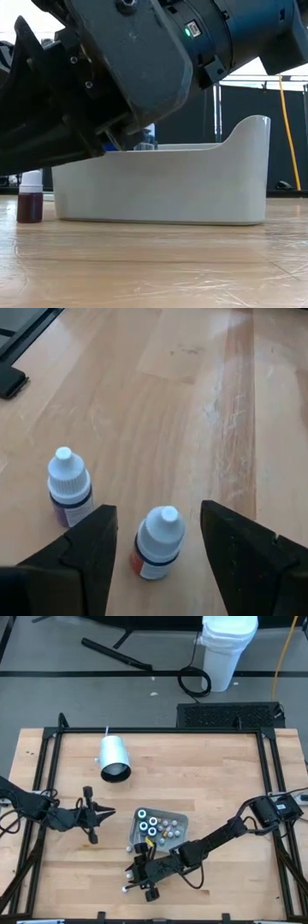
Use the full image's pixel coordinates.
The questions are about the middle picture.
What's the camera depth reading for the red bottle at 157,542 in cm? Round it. Approximately 10 centimetres.
